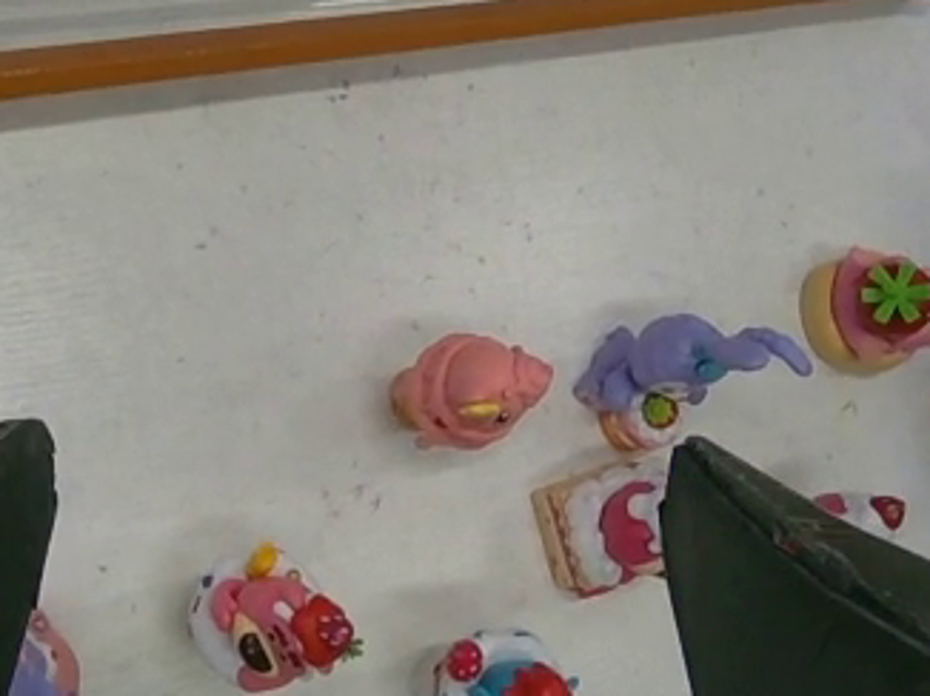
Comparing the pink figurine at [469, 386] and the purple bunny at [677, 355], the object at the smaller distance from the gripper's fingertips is the pink figurine.
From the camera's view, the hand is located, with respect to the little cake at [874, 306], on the left.
